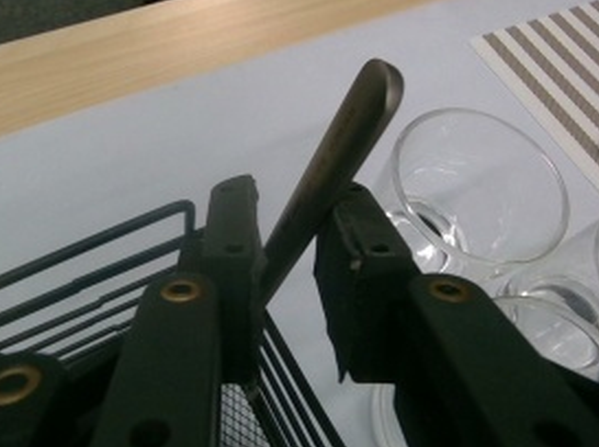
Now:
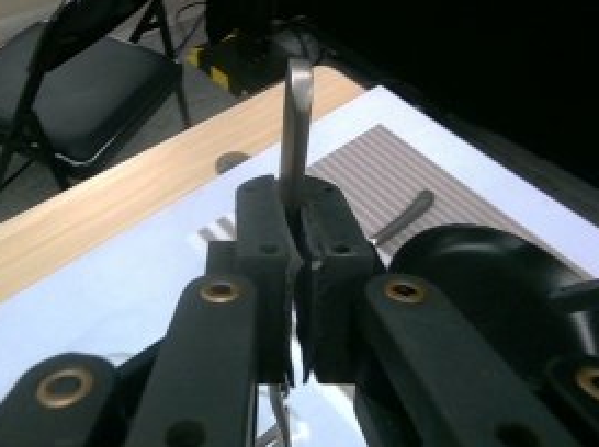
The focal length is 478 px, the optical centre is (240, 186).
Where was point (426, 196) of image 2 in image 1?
out of view
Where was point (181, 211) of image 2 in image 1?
[457, 9]
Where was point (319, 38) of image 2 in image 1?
out of view
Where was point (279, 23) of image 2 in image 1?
out of view
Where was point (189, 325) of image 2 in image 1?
on the gripper
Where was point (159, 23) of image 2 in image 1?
out of view
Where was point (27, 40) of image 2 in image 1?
out of view
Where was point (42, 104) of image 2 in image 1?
out of view
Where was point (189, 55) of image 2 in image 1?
out of view
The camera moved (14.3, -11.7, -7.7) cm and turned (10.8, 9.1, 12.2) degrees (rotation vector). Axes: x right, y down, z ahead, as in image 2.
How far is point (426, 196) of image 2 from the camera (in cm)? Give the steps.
In image 1: out of view, so can't triangulate
Depth by eye: about 52.5 cm
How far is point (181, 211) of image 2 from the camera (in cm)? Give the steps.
In image 1: (457, 9)
Lens distortion: small
Corrected for the turn = (457, 9) rotated by (-10.8, -9.1, -12.2) degrees = (334, 82)
Parallax in x = 334 - 181 = 153 px
Pixels from centre = 334 - 240 = 94 px
Depth = (focal length * move right - pixels from centre * move ahead) / parallax = (478 * 14.3 - 94 * (-7.7)) / 153 = (6835.4 - (-723.8)) / 153 = 7559.2 / 153 = 49.4 cm
